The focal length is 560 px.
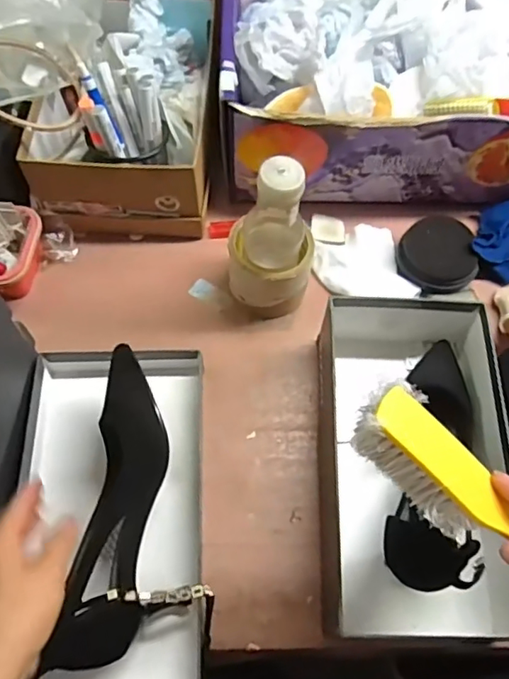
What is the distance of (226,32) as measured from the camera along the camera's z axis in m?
0.619

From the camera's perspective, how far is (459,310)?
55.2 centimetres

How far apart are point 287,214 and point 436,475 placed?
0.951 ft

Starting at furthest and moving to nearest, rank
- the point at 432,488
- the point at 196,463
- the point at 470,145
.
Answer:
the point at 470,145 > the point at 196,463 > the point at 432,488

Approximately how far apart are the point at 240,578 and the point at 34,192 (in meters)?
0.458

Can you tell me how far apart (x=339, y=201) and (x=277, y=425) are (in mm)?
306

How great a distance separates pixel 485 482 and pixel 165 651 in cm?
30.3

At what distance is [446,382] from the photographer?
53.5cm

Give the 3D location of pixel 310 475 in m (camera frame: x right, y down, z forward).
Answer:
(0.055, 0.134, 0.544)

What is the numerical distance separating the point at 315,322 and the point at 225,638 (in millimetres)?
324

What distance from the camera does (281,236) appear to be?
553 millimetres

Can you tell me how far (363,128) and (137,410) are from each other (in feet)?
1.195

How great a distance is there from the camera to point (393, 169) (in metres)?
0.636

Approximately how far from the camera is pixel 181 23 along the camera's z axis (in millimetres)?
726

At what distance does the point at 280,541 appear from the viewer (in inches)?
20.42

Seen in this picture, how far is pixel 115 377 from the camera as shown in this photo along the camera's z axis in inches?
19.67

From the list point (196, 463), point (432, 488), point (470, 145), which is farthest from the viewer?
point (470, 145)

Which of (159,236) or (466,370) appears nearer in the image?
(466,370)

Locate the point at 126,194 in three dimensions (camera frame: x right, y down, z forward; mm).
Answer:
(-140, -159, 618)

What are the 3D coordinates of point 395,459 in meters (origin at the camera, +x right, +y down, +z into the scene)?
(0.088, 0.075, 0.341)

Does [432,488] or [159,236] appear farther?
[159,236]

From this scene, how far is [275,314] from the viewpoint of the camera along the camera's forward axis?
61.8cm

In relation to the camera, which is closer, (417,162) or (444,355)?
(444,355)
